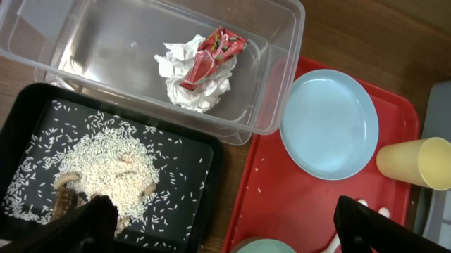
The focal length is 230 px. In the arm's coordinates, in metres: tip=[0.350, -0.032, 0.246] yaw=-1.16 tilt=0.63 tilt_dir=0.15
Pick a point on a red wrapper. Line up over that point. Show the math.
Red wrapper: at (224, 44)
Spot straight below the gripper: (193, 174)
Gap right in the image ≈ 0.038 m
Gap up in the image ≈ 0.194 m
Image right, in the arm's axes = (cos(yaw), sin(yaw)) = (cos(-1.16), sin(-1.16)) = (0.399, -0.917)
Image up, in the arm's axes = (-sin(yaw), cos(yaw)) = (0.917, 0.399)
Move = gap right * image right + gap up * image up = 0.038 * (0.399, -0.917) + 0.194 * (0.917, 0.399) = (0.193, 0.043) m
Target = tip + move = (0.350, -0.032) + (0.193, 0.043) = (0.543, 0.011) m
Length of the move = sqrt(0.193^2 + 0.043^2) = 0.198 m
Lined up before the move (within 0.02 m)? 0.198 >= 0.02, so no
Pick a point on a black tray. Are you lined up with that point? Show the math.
Black tray: at (44, 101)
Spot straight below the gripper: (193, 174)
Gap right in the image ≈ -0.207 m
Gap up in the image ≈ 0.097 m
Image right, in the arm's axes = (cos(yaw), sin(yaw)) = (cos(-1.16), sin(-1.16)) = (0.399, -0.917)
Image up, in the arm's axes = (-sin(yaw), cos(yaw)) = (0.917, 0.399)
Move = gap right * image right + gap up * image up = -0.207 * (0.399, -0.917) + 0.097 * (0.917, 0.399) = (0.006, 0.229) m
Target = tip + move = (0.350, -0.032) + (0.006, 0.229) = (0.356, 0.197) m
Length of the move = sqrt(0.006^2 + 0.229^2) = 0.229 m
Lined up (within 0.02 m)? 0.229 >= 0.02, so no
